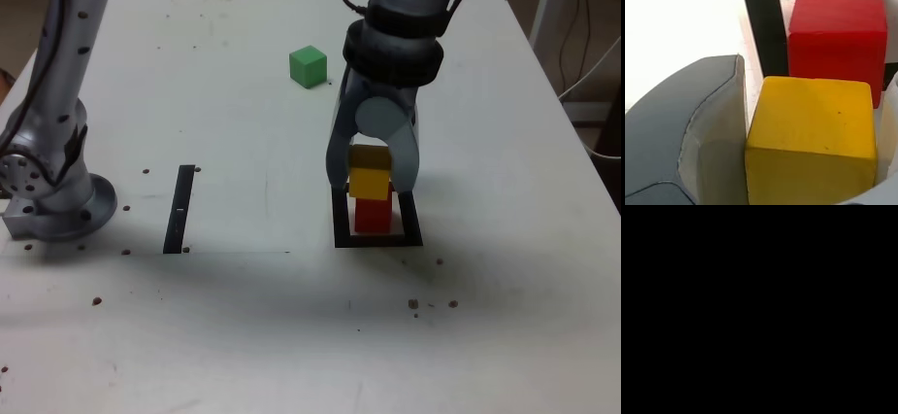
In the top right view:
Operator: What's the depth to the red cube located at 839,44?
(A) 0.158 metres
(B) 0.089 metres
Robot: A
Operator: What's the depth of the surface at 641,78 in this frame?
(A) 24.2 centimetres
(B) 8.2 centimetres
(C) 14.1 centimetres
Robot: A
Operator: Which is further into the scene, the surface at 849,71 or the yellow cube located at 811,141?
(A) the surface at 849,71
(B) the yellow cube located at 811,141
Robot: A
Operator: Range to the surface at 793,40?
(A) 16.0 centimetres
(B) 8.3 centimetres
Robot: A
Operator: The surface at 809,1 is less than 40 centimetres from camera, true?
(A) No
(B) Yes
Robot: B
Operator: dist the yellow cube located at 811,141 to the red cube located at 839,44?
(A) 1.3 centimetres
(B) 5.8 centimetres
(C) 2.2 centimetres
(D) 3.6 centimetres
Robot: B
